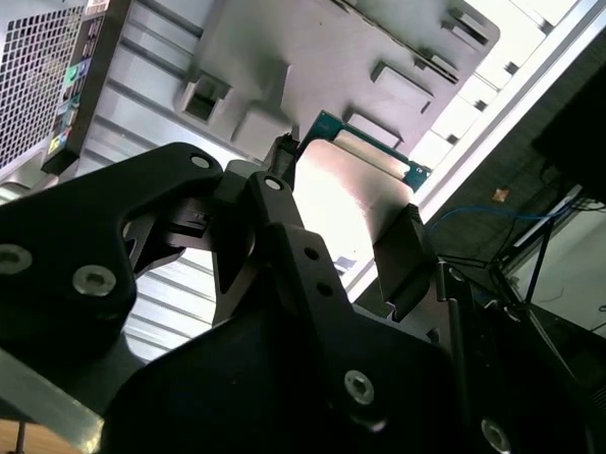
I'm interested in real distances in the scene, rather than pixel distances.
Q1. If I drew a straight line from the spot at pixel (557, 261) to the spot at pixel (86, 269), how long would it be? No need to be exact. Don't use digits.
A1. one hundred fifty-eight centimetres

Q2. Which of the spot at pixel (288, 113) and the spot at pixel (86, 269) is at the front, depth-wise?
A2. the spot at pixel (86, 269)

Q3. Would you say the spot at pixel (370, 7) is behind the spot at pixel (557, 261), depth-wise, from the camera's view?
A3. nope

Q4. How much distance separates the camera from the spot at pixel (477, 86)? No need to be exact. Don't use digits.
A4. thirty-six centimetres

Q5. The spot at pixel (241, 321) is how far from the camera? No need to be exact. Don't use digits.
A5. eight centimetres

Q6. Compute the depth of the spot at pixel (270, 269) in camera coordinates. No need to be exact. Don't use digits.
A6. nine centimetres

